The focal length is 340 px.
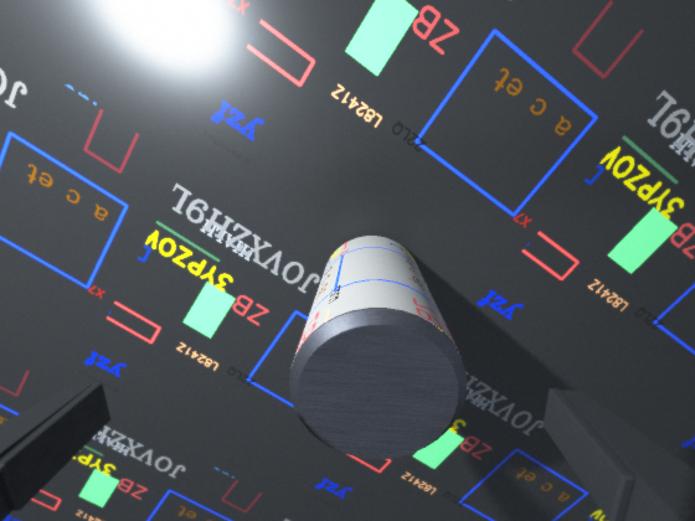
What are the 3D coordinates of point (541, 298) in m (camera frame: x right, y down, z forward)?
(0.137, 0.027, 0.238)

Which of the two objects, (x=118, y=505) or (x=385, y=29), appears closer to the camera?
(x=385, y=29)

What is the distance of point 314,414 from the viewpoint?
12.7 cm

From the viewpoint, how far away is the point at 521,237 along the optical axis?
226mm

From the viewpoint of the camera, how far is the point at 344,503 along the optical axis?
0.991ft

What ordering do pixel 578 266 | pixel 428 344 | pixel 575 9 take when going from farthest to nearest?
pixel 578 266, pixel 575 9, pixel 428 344

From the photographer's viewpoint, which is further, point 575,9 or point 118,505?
point 118,505

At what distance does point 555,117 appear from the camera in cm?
20.4

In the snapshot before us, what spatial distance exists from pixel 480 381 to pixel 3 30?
15.07 inches

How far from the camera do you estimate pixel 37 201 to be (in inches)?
9.26

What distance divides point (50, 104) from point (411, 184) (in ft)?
0.752

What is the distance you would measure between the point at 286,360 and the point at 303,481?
12.1 centimetres

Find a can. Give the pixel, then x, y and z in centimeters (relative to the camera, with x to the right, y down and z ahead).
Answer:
(376, 356), at (1.0, 3.3, 11.9)

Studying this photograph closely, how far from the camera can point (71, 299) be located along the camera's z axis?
0.256 metres

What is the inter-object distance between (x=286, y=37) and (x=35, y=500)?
1.454ft

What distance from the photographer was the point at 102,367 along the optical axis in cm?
27.2

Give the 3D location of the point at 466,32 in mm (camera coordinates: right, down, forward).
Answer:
(68, -129, 194)

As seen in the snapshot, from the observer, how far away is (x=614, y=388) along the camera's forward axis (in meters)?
0.256
